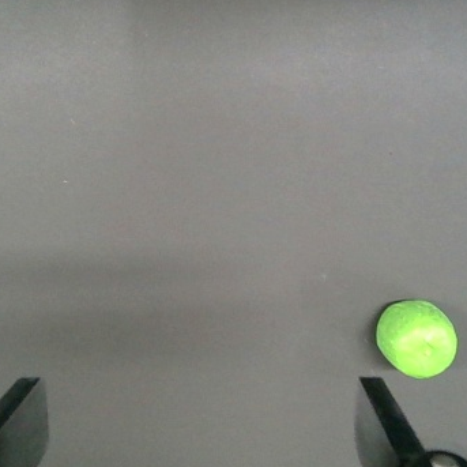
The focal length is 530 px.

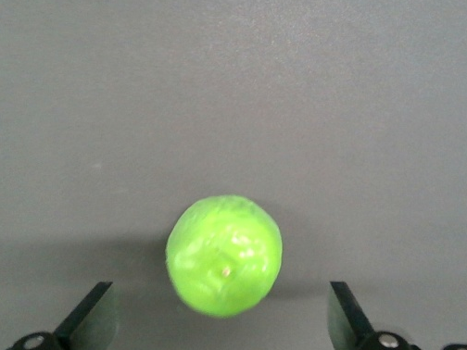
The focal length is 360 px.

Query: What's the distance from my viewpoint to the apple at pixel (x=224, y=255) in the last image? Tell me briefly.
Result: Its depth is about 8 inches.
